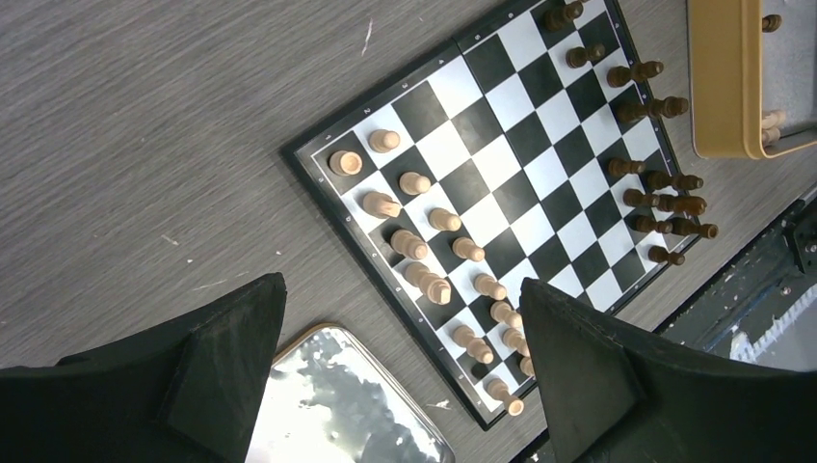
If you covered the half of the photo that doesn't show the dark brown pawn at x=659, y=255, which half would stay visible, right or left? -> Right.
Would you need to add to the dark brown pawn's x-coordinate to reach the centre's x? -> No.
